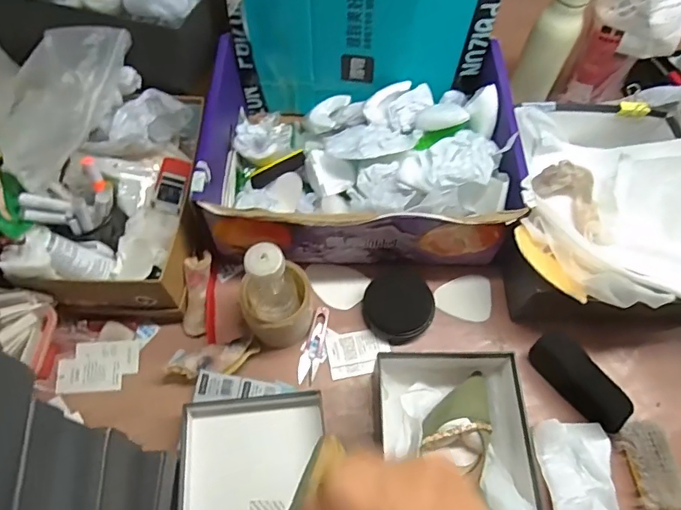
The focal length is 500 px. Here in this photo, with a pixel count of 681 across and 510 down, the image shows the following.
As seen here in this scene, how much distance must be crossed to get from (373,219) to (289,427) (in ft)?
0.906

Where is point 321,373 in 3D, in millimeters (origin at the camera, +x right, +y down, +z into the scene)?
(-24, 150, 629)

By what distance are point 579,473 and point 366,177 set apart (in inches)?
17.36

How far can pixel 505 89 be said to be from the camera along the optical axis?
650mm

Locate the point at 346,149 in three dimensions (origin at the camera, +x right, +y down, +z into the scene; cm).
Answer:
(0.9, -14.5, 68.2)

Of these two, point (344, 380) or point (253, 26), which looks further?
point (253, 26)

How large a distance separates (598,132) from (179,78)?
62.1cm

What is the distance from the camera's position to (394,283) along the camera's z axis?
0.664 metres

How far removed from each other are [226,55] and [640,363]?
70.1cm

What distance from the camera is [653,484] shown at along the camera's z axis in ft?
1.798

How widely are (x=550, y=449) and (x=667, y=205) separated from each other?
330 millimetres

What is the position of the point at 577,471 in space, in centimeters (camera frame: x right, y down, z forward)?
(27.1, 24.8, 56.8)

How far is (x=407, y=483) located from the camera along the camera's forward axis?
0.273m

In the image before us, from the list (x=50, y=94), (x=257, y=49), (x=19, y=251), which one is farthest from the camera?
(x=257, y=49)

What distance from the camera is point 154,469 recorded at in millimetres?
495

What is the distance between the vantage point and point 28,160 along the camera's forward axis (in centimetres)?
56.7

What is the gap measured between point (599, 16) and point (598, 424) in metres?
0.545

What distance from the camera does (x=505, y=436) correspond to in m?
0.564

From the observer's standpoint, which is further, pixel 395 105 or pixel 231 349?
pixel 395 105

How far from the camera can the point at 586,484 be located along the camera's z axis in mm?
562

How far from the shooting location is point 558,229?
589mm

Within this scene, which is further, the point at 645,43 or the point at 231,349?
the point at 645,43

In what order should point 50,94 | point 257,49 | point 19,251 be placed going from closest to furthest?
1. point 19,251
2. point 50,94
3. point 257,49
